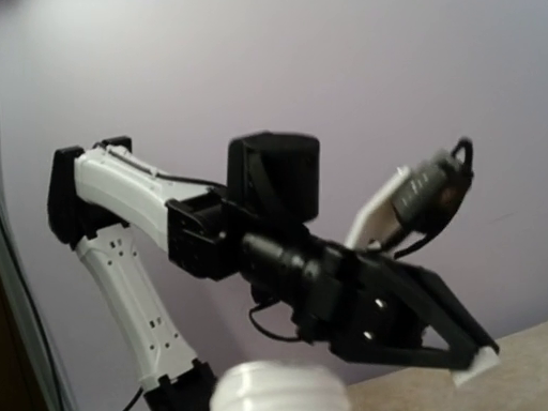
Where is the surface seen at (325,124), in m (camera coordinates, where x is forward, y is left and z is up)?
(0.825, -0.079, 0.123)

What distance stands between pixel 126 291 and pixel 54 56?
419 mm

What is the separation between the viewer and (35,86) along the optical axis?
798mm

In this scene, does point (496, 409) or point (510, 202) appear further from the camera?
point (510, 202)

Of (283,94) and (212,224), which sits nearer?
(212,224)

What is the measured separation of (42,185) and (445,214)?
25.93 inches

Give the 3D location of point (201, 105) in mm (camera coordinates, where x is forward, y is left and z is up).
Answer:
(813, 109, 151)

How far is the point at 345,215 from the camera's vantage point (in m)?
0.836

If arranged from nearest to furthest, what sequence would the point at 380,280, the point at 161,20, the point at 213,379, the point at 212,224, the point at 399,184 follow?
1. the point at 380,280
2. the point at 399,184
3. the point at 212,224
4. the point at 213,379
5. the point at 161,20

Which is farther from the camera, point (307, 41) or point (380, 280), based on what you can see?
point (307, 41)

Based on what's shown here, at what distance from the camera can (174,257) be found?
0.466 metres

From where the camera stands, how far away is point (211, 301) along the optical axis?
0.838 metres

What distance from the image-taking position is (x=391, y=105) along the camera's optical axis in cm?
82.8

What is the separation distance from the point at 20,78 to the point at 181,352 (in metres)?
0.505

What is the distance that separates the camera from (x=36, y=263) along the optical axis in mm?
818

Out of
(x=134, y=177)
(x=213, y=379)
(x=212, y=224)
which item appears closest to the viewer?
(x=212, y=224)

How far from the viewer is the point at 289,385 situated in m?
0.091

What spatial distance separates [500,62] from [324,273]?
66.0 cm

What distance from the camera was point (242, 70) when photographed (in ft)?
2.666

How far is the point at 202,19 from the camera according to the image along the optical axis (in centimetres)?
80.4

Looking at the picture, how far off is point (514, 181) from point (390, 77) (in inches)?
10.45

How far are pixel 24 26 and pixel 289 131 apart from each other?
0.449 metres

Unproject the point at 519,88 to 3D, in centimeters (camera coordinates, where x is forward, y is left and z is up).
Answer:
(83.7, -40.0, 19.2)
